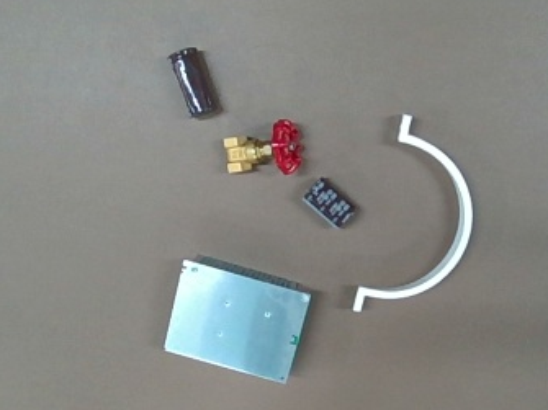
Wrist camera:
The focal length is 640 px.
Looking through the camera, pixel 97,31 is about 64.7 centimetres away.
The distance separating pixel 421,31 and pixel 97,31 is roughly 31.6 centimetres.
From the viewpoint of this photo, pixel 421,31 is 61.4 centimetres away.
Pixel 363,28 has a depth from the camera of 62.0 centimetres.
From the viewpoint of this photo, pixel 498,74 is 61.1 centimetres away.
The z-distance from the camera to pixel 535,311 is 63.2 centimetres.
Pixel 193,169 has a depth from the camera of 65.2 centimetres.
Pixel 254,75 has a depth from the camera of 63.6 centimetres.
